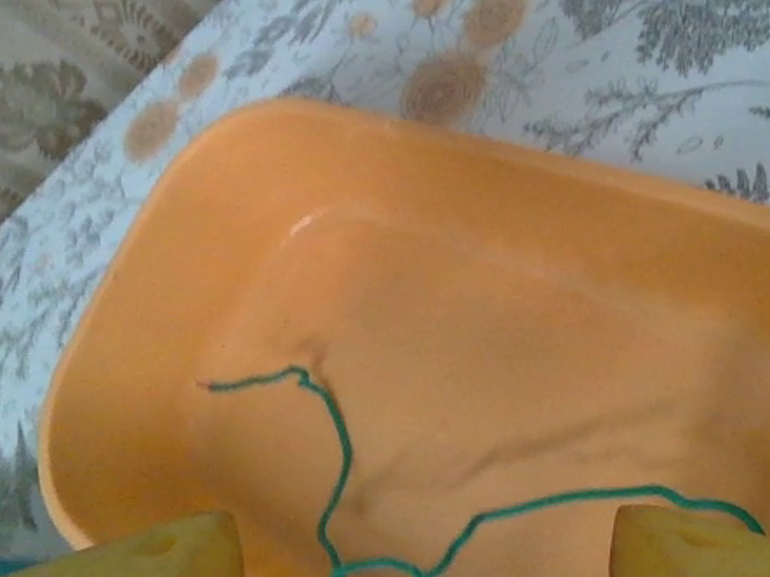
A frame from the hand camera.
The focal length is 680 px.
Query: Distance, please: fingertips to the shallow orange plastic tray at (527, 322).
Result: 5.9 inches
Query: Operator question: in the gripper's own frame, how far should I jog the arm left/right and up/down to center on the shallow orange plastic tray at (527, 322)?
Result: right: 1.5 inches, then down: 1.6 inches
